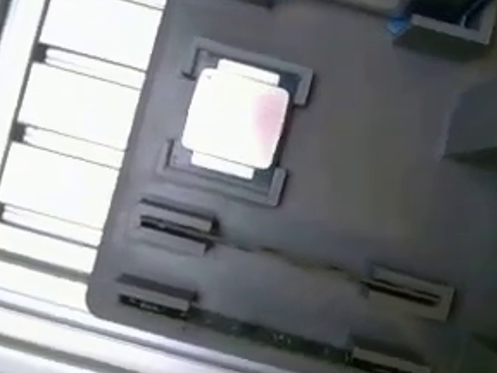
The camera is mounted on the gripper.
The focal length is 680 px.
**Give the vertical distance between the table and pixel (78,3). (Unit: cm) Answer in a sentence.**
Relative to the table, the height of pixel (78,3) is 0.0cm.

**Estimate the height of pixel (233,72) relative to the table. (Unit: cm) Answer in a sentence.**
Relative to the table, the height of pixel (233,72) is 2.1cm.

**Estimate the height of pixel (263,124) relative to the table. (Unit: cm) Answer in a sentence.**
Pixel (263,124) is 2.3cm above the table.

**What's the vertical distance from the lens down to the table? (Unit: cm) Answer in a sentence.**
The camera is 32.7cm above the table.

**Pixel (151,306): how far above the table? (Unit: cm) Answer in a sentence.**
Measured up from the table, pixel (151,306) is at 3.1cm.

